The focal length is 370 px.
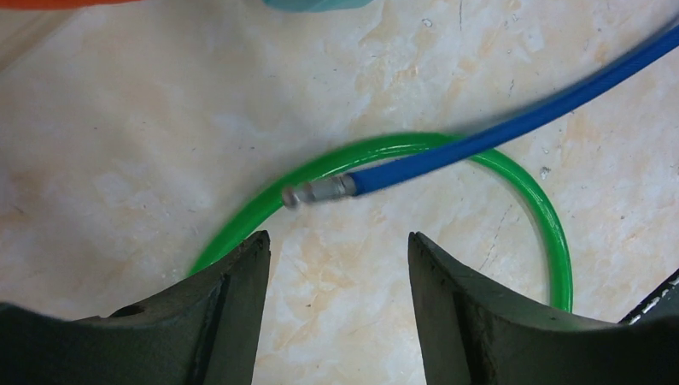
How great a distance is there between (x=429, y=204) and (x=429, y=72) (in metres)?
0.079

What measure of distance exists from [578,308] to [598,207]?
0.083 metres

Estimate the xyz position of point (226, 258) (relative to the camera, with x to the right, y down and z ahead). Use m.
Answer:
(-0.035, 0.020, 0.113)

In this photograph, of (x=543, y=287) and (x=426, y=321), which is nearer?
(x=426, y=321)

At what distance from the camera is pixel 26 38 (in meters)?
0.153

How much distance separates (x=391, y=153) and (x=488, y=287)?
0.126 meters

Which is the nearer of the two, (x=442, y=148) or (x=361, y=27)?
(x=361, y=27)

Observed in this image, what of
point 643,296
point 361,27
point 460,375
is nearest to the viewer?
point 460,375

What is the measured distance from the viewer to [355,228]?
22.0 cm

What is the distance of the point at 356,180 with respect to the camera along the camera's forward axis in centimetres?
20.9

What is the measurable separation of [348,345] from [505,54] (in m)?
0.205

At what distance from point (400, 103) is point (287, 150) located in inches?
2.75

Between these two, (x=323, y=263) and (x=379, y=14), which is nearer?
(x=379, y=14)

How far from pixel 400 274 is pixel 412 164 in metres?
0.071

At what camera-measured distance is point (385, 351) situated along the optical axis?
0.246 meters

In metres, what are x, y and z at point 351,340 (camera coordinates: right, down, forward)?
(0.008, 0.095, 0.236)

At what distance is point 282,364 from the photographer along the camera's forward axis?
0.226m

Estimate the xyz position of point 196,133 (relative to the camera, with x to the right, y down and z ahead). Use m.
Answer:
(-0.071, -0.029, 0.183)

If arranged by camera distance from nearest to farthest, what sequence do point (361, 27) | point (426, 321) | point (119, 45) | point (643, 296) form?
point (426, 321) < point (119, 45) < point (361, 27) < point (643, 296)

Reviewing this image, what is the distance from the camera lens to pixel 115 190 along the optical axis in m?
0.179

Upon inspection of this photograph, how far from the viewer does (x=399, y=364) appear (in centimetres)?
25.2

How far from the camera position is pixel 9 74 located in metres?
0.157

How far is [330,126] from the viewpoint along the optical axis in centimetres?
20.2
